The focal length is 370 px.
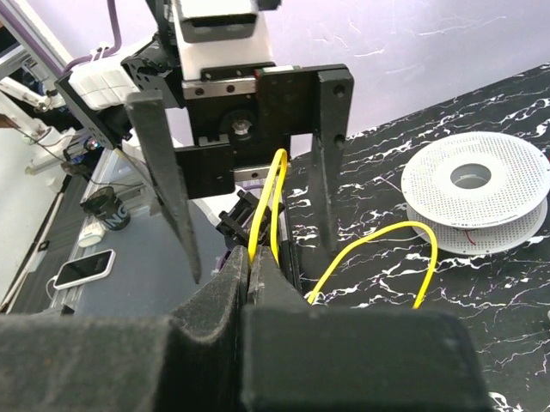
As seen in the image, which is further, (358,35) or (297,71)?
(358,35)

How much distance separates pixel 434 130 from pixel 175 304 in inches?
24.05

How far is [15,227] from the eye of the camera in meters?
2.457

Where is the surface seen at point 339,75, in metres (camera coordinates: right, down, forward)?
(0.040, -0.082, 0.234)

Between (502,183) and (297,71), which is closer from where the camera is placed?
(297,71)

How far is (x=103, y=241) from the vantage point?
0.937 m

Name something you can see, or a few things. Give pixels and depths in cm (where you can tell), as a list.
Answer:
- spool (482, 184): 57.3 cm
- cables (275, 197)

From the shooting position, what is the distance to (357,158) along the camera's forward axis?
0.779 m

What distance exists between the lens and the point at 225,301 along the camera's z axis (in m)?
0.086

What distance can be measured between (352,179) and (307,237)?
6.07 inches

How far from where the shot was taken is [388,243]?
2.001 ft

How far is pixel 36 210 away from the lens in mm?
2674

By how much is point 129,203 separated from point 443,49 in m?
0.844

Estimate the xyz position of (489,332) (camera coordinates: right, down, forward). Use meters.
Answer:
(0.269, 0.159, 0.464)

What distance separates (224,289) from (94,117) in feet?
1.667

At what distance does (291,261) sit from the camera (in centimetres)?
65.5

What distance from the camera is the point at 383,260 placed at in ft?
1.943

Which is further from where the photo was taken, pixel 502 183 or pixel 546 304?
pixel 502 183
